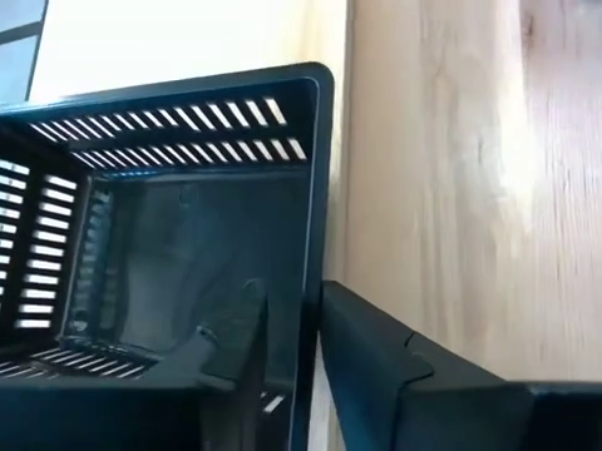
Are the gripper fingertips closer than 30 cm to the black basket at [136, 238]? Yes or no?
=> Yes.
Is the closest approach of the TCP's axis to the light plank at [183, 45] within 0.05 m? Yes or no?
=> No.
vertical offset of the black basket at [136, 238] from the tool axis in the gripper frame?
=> The gripper should go 2.0 cm down.
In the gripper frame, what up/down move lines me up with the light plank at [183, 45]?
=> Go 7.6 cm up.
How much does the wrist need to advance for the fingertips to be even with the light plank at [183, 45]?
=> Looks like 16.4 cm.
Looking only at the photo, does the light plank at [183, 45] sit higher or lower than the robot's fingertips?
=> The light plank at [183, 45] is higher in the photo.
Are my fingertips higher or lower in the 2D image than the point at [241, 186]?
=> In the 2D image, the fingertips appear lower than the point at [241, 186].
